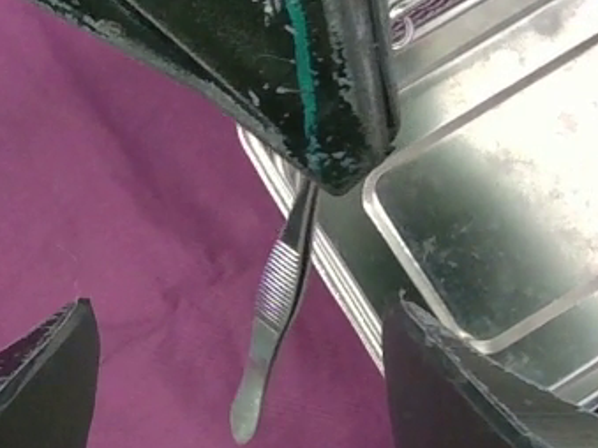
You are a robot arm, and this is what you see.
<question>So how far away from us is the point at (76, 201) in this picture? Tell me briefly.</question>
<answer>Somewhere near 351 millimeters.</answer>
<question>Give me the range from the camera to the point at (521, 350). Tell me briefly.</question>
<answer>The camera is 325 millimeters from the point at (521, 350).</answer>
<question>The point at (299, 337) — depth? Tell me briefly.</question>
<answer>It's about 334 millimeters away.</answer>
